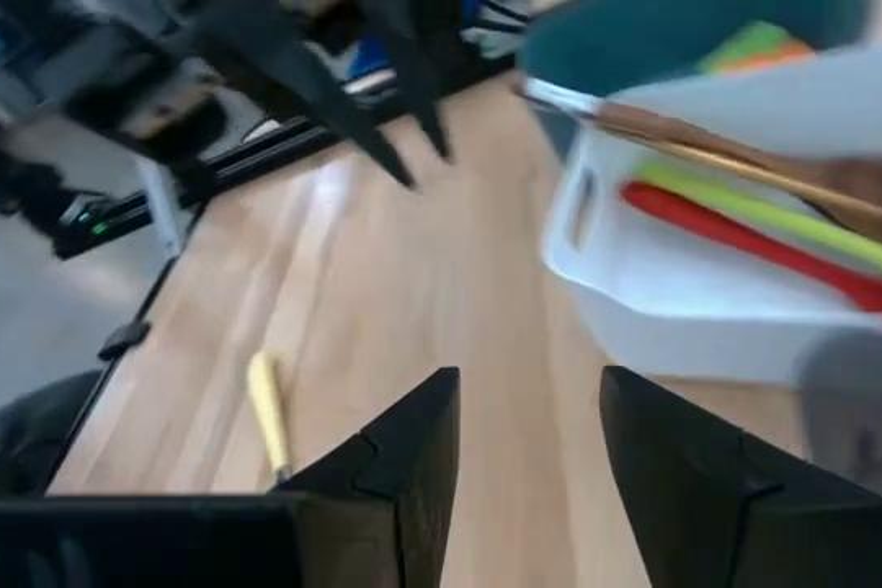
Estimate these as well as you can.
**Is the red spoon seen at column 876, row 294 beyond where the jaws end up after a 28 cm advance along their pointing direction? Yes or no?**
no

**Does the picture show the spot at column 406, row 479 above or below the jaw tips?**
below

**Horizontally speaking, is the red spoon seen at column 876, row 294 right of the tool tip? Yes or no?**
yes

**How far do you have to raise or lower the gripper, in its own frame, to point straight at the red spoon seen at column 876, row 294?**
2.4 cm down

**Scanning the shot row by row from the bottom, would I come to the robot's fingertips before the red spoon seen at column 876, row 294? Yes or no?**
yes

